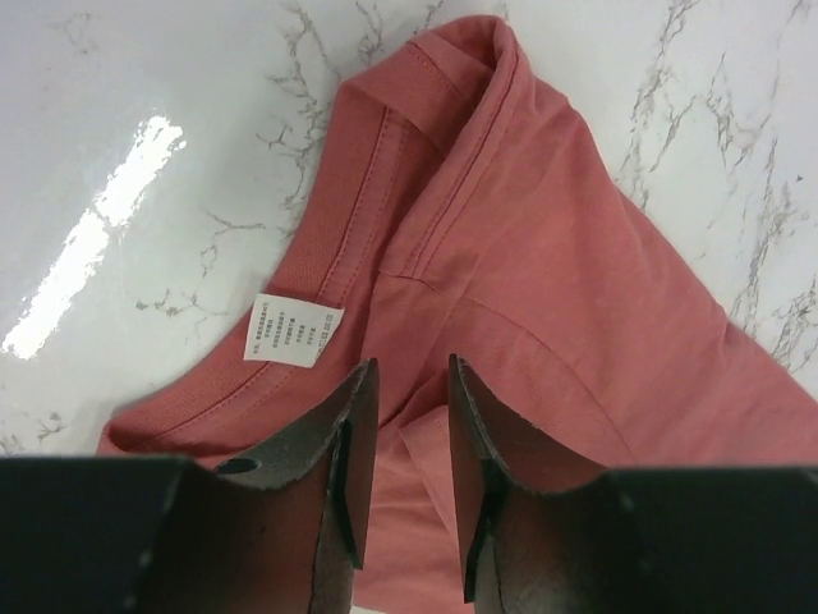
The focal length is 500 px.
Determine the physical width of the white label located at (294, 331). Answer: 1.2 inches
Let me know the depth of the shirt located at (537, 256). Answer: 8.4 inches
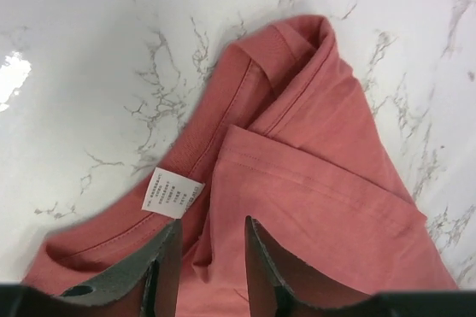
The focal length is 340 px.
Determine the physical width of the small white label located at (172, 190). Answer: 1.1 inches
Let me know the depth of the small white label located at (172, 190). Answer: 7.7 inches
